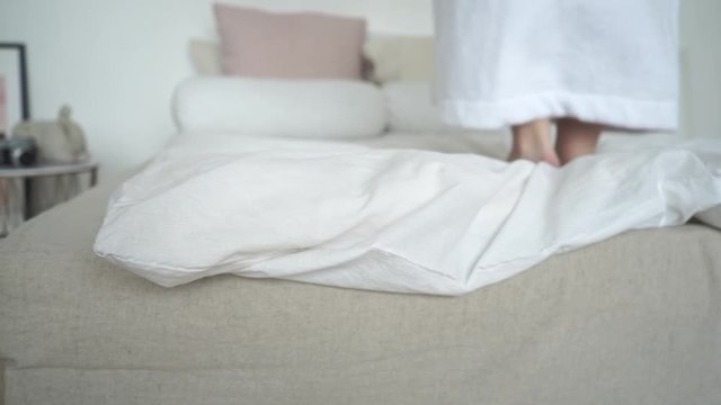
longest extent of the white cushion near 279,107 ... 2 ft
